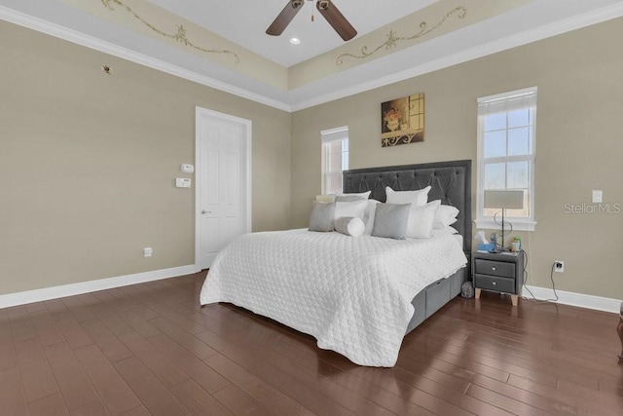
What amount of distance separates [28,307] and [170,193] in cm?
186

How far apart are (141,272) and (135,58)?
269 cm

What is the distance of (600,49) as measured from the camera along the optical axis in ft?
9.32

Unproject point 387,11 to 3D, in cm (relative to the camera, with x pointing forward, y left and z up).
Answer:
(338, -88, 225)

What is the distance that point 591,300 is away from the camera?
2.86m

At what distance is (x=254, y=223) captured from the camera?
16.8 feet

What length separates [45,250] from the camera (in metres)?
3.10

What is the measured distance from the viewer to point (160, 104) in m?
3.94

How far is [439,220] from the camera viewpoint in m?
3.40

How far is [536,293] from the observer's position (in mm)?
3146

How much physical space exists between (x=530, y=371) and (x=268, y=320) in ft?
6.30

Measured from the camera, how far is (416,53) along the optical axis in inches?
142

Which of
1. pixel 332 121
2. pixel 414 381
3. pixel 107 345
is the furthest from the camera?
pixel 332 121

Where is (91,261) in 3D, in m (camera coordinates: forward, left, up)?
(3.40, 2.54, -0.62)

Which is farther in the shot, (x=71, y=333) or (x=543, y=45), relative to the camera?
(x=543, y=45)

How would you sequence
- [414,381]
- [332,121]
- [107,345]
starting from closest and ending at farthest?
[414,381], [107,345], [332,121]

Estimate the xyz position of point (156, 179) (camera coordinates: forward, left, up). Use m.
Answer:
(3.93, 2.06, 0.38)

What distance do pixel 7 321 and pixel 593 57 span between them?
5916mm

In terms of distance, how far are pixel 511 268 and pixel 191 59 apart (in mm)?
4435

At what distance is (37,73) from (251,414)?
12.6 ft

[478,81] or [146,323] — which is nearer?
[146,323]

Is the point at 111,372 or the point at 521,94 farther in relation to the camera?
the point at 521,94

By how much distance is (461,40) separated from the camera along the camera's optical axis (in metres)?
3.33
